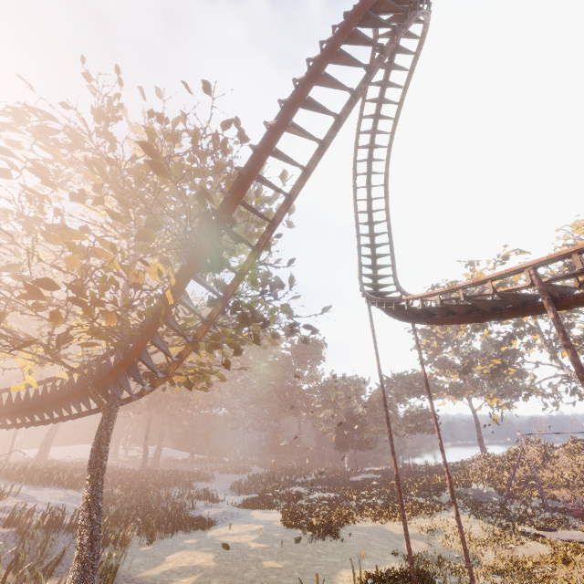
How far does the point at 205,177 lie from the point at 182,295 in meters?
7.57

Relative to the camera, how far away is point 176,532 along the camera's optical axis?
18.7 metres

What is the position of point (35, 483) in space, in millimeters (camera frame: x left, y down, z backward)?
(22501, 16746, -25578)

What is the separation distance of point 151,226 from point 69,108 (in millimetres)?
5837

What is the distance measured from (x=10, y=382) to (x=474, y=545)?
5623 centimetres

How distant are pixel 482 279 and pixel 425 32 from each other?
11.8 m

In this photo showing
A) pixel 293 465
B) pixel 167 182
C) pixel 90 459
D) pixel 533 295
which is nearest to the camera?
pixel 533 295

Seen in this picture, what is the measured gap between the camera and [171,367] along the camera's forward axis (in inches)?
402

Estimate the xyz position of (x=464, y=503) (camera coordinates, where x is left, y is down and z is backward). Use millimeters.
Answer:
(-16082, 19646, -27156)

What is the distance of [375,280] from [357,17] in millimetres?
12970

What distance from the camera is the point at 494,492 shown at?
30734 mm

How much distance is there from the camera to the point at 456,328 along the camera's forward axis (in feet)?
204

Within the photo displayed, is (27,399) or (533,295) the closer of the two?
(533,295)

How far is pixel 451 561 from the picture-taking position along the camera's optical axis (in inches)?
593

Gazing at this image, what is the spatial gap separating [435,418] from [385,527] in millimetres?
11993

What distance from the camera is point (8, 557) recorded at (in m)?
11.8

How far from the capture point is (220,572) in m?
13.1

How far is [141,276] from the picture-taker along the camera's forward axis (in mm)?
8883

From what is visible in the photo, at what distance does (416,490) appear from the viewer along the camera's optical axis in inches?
1150

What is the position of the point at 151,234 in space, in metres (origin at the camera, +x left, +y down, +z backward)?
(4.21, -1.73, -8.71)

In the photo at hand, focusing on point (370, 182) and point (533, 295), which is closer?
point (533, 295)

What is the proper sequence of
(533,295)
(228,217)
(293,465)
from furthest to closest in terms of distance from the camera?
(293,465) > (533,295) > (228,217)

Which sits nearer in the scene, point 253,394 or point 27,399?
point 27,399
